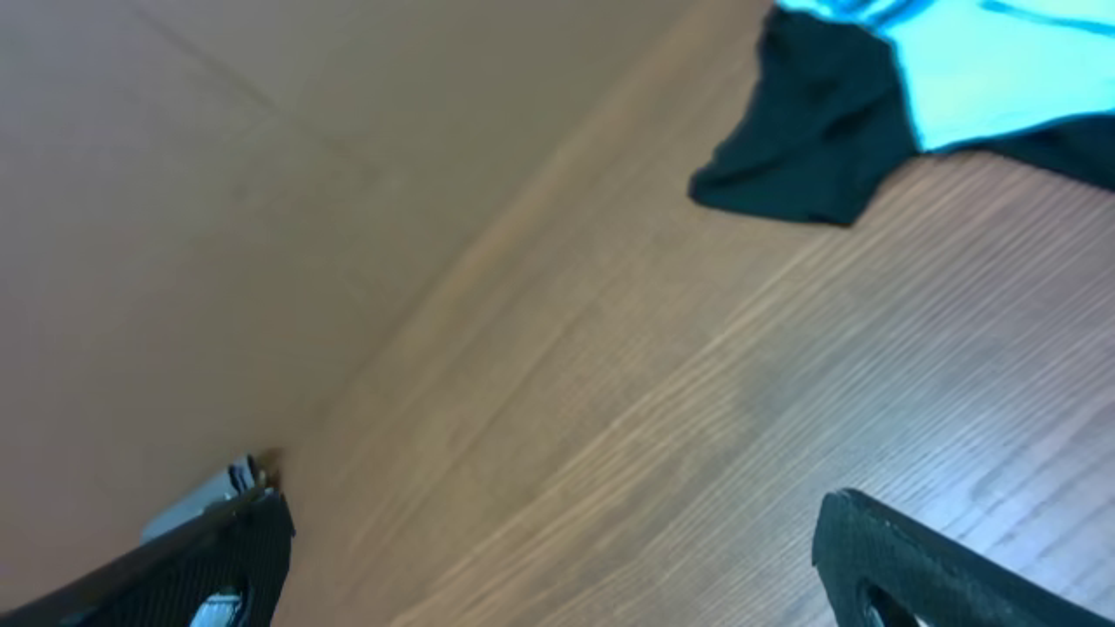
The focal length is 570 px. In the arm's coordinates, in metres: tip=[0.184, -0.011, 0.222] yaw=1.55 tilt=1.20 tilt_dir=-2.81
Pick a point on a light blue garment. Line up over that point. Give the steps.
Light blue garment: at (1004, 63)
Spot straight below the gripper: below the image
Gap right in the image ~ 0.141 m
Gap up in the image ~ 0.274 m
Image right, in the arm's axes = (cos(yaw), sin(yaw)) = (cos(1.55), sin(1.55)) = (0.021, 1.000)
Image up, in the arm's axes = (-sin(yaw), cos(yaw)) = (-1.000, 0.021)
Move = gap right * image right + gap up * image up = 0.141 * (0.021, 1.000) + 0.274 * (-1.000, 0.021) = (-0.271, 0.147) m
Target = tip + move = (0.184, -0.011) + (-0.271, 0.147) = (-0.087, 0.136) m
Length of the move = sqrt((-0.271)**2 + 0.147**2) = 0.308 m
Lined up before the move (within 0.02 m)? 0.308 >= 0.02, so no
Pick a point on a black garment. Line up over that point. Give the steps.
Black garment: at (807, 157)
Spot straight below the gripper: below the image
Gap right in the image ~ 0.029 m
Gap up in the image ~ 0.297 m
Image right, in the arm's axes = (cos(yaw), sin(yaw)) = (cos(1.55), sin(1.55)) = (0.021, 1.000)
Image up, in the arm's axes = (-sin(yaw), cos(yaw)) = (-1.000, 0.021)
Move = gap right * image right + gap up * image up = 0.029 * (0.021, 1.000) + 0.297 * (-1.000, 0.021) = (-0.296, 0.035) m
Target = tip + move = (0.184, -0.011) + (-0.296, 0.035) = (-0.112, 0.024) m
Length of the move = sqrt((-0.296)**2 + 0.035**2) = 0.298 m
Lined up before the move (within 0.02 m)? 0.298 >= 0.02, so no
